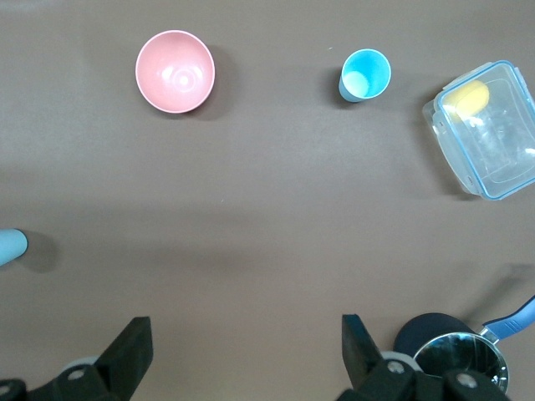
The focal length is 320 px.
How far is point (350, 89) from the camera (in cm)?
54.3
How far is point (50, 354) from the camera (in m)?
0.665
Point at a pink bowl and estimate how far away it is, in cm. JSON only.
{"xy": [175, 68], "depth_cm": 58.8}
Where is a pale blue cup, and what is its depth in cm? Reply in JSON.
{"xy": [13, 242], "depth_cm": 59.9}
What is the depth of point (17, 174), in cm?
62.5
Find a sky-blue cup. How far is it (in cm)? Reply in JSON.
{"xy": [366, 71], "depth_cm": 57.0}
